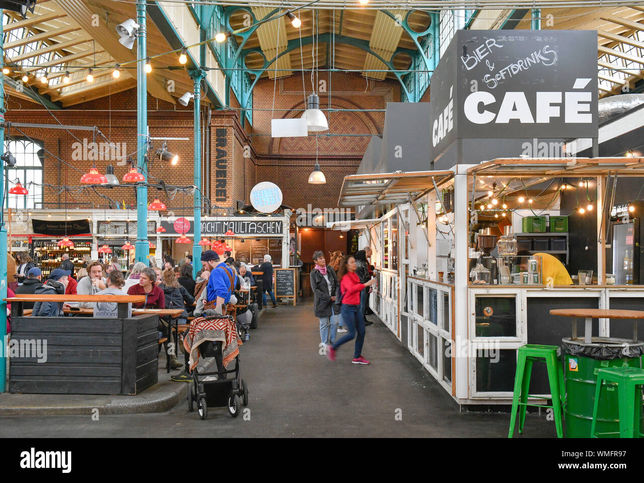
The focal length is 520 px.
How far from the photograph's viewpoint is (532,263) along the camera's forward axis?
5.60 meters

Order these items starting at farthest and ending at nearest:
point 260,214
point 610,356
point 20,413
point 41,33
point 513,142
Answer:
1. point 260,214
2. point 41,33
3. point 513,142
4. point 20,413
5. point 610,356

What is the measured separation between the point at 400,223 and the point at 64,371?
5971 millimetres

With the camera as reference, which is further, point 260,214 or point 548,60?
point 260,214

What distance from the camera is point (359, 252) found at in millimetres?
11053

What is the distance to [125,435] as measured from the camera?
467 centimetres

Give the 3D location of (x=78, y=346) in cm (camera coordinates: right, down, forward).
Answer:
(-271, 117, 577)

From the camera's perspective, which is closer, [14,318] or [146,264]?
[14,318]

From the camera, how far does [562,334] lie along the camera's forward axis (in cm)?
533

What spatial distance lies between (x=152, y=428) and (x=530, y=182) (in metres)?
6.05

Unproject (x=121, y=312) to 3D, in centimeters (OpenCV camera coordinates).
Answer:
(-227, 81, 587)

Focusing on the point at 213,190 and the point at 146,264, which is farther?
the point at 213,190

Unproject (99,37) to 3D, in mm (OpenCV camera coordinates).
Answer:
(-6559, -6030, 15282)

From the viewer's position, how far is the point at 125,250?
790 inches

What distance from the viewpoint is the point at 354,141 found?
88.9ft

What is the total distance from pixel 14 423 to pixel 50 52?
16.4m

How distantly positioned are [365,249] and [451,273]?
21.0 feet

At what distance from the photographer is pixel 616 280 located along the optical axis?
9.74m

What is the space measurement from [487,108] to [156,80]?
15.4 metres

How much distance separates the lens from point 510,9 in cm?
1158

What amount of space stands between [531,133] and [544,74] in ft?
2.16

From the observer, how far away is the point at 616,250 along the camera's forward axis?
984 cm

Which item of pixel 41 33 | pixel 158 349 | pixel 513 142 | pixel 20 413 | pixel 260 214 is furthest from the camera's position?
pixel 260 214
